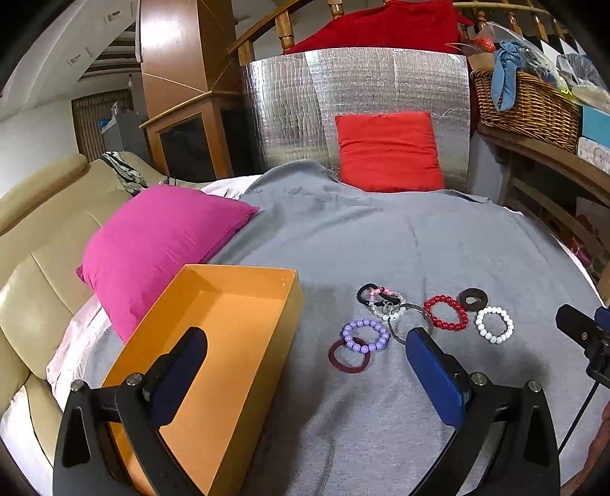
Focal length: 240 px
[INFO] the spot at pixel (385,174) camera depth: 76 cm
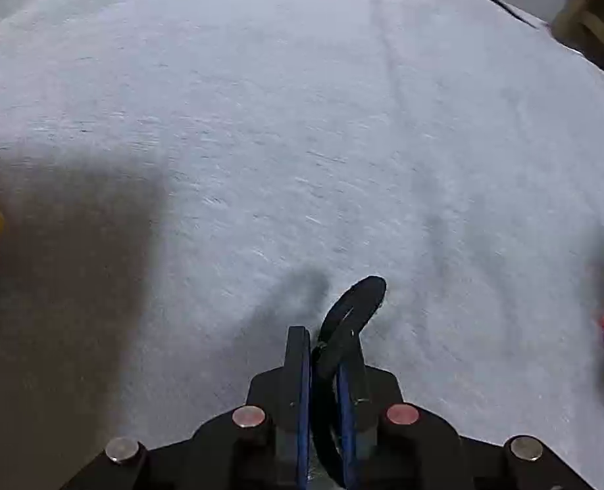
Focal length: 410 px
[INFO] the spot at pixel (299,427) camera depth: 8 cm
